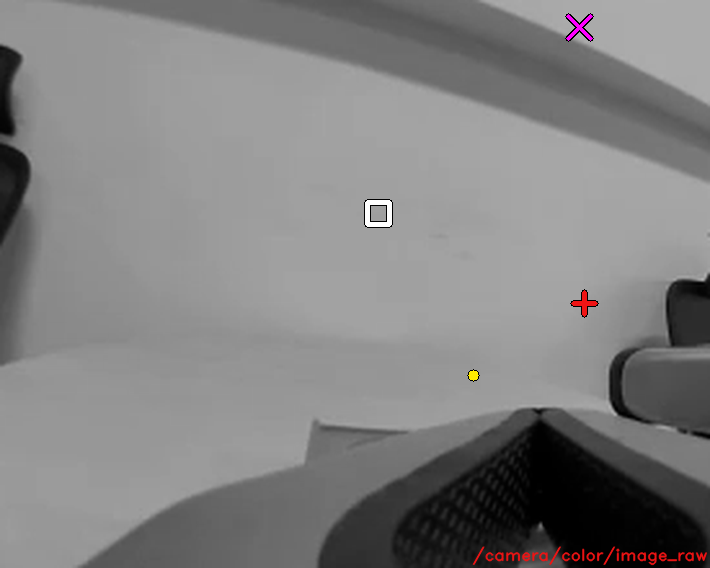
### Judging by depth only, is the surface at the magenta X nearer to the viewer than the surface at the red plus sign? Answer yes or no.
Yes

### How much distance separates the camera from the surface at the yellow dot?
Looks like 76 cm.

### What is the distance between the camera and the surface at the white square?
Close to 83 cm.

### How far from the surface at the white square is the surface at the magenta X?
It's about 60 cm.

